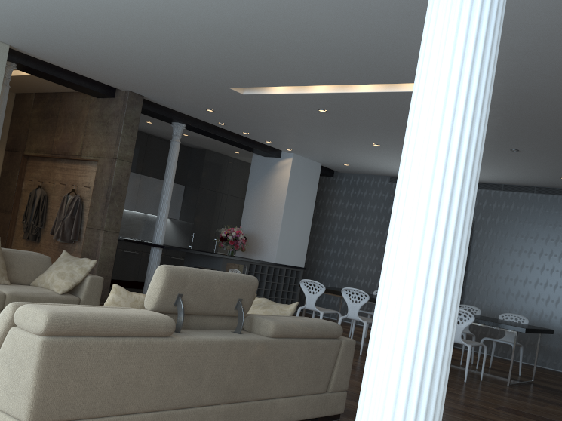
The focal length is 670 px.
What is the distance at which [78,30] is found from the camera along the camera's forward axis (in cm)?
690

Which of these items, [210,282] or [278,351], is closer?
[210,282]

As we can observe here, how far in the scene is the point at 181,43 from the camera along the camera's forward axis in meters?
6.70

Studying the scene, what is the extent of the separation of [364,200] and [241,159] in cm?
293

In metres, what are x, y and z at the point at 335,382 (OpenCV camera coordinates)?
(0.38, 1.21, 4.63)

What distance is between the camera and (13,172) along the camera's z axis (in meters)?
10.9

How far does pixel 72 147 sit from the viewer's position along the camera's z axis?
10003mm

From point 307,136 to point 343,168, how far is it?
2871 millimetres

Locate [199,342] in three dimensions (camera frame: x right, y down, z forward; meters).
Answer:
(-0.43, 0.70, 3.54)

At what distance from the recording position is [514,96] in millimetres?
6509

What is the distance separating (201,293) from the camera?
148 inches

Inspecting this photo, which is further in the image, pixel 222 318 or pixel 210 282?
pixel 222 318

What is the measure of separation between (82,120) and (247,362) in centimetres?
703

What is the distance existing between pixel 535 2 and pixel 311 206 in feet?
28.8

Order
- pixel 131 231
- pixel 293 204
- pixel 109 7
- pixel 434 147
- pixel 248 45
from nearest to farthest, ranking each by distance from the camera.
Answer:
pixel 434 147 → pixel 109 7 → pixel 248 45 → pixel 293 204 → pixel 131 231

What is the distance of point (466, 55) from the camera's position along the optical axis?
138 cm

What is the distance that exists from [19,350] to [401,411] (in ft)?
6.87

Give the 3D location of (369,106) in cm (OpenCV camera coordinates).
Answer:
(104, -122, 792)

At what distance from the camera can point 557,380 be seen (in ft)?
30.8

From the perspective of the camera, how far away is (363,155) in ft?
37.1

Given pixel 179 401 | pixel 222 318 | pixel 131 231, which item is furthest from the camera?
pixel 131 231

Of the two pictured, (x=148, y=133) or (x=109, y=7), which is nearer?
(x=109, y=7)

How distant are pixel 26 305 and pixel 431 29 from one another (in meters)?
2.25
